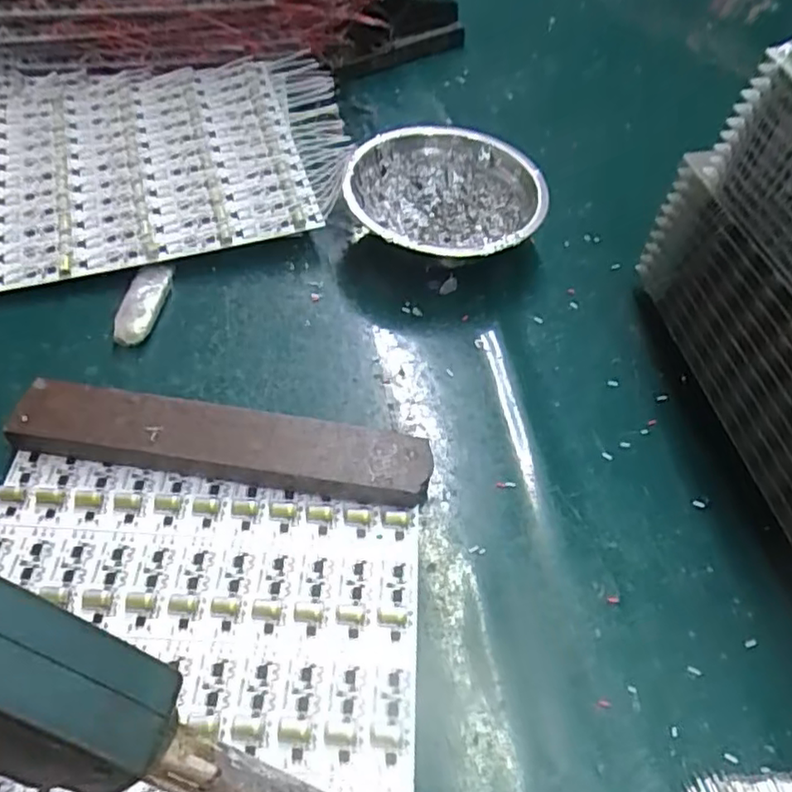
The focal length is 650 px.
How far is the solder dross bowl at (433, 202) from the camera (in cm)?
42.6
